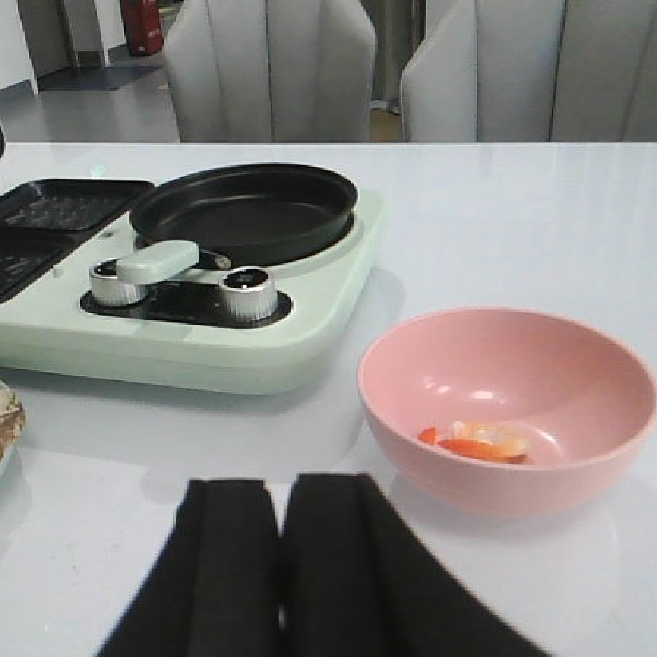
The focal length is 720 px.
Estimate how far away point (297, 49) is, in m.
1.69
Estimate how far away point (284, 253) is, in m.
0.46
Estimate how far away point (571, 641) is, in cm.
28.2
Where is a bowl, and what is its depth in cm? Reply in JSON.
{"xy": [542, 376], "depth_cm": 38.2}
